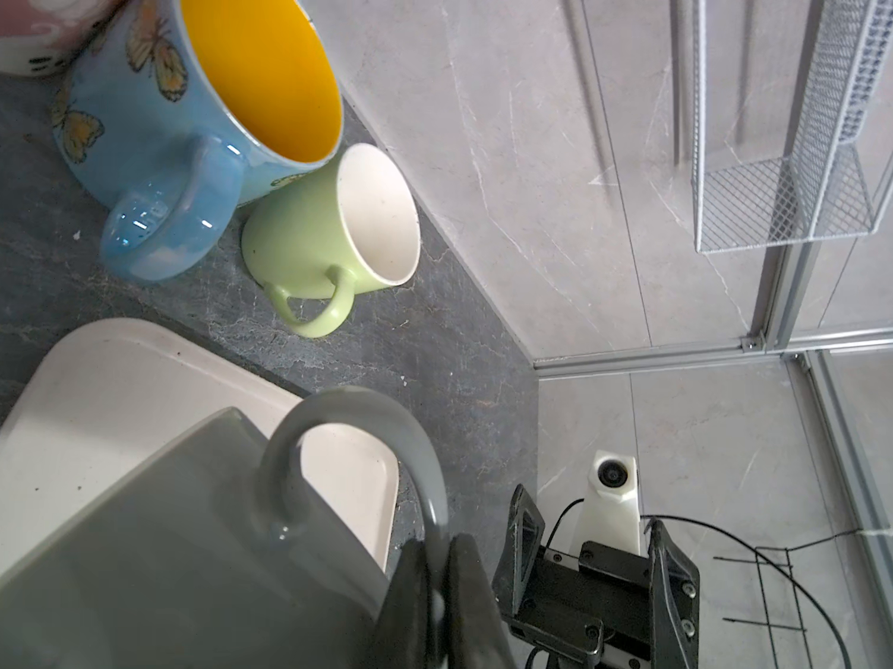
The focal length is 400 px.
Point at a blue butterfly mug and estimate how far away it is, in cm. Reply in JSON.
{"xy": [197, 107], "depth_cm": 14.9}
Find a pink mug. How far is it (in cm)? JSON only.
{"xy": [22, 38], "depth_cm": 15.9}
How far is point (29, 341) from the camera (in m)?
0.18
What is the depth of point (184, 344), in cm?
22.5
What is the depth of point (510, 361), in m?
0.73
